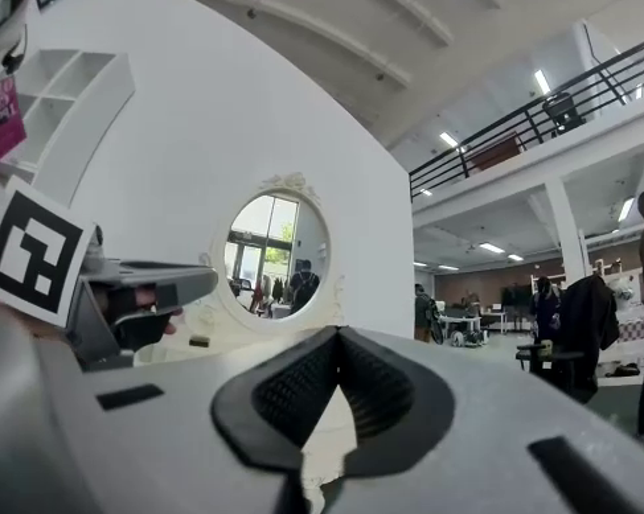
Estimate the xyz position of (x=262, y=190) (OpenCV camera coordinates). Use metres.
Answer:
(-0.269, -0.290, 0.842)

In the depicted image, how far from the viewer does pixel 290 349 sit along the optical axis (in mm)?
91

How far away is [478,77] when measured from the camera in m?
2.27

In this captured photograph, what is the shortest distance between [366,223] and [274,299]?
0.66m

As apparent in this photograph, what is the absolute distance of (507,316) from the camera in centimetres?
485.8

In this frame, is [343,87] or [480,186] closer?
[480,186]

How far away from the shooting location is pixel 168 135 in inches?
26.77

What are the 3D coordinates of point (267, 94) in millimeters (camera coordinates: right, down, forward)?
(-338, -940, 928)

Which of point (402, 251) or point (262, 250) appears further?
point (402, 251)

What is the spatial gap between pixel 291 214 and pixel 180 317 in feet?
2.12

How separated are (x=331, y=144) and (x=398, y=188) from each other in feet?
2.00

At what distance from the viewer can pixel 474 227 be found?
141.76 inches

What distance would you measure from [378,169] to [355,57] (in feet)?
14.48

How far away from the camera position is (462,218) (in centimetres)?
303.7

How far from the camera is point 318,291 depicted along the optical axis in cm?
92.7

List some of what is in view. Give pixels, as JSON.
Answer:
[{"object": "mirror", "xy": [273, 249]}]

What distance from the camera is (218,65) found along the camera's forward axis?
788mm

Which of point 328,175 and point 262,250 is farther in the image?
point 328,175
